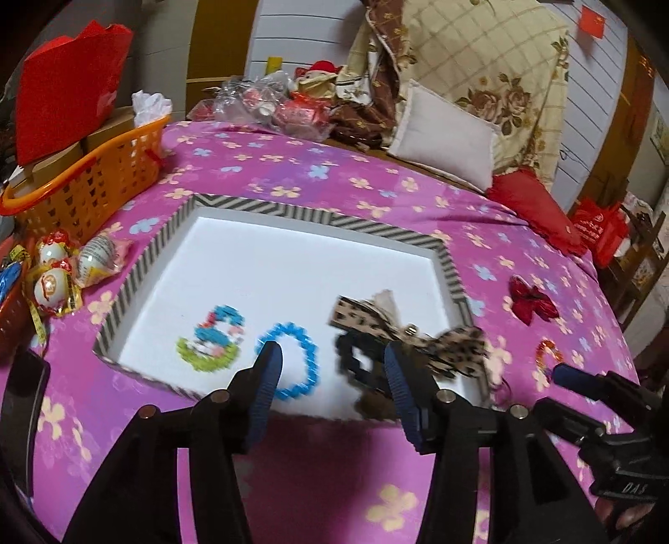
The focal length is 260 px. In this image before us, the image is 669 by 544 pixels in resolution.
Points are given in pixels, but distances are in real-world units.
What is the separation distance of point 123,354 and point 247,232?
0.20m

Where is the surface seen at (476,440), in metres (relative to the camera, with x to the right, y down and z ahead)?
(0.039, 0.044, 0.053)

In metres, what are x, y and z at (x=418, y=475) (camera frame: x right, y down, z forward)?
(0.065, 0.152, 0.151)

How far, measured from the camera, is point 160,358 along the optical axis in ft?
0.56

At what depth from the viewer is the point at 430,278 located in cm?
30.9

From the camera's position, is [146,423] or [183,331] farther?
[183,331]

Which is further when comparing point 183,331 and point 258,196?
point 258,196

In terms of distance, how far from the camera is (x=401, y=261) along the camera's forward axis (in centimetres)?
31.7

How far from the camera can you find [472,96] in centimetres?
70.5

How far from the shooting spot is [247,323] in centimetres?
21.5

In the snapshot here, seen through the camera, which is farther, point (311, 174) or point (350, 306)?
point (311, 174)

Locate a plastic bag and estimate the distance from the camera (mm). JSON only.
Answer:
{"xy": [259, 104], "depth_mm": 681}

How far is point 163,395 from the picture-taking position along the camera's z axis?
6.03 inches

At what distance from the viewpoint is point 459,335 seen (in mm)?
185

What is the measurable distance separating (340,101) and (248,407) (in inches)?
35.86

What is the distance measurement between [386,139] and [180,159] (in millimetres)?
648

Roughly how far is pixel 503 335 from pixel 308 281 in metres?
0.25

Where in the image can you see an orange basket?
[87,184]

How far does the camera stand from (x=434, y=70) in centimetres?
66.9
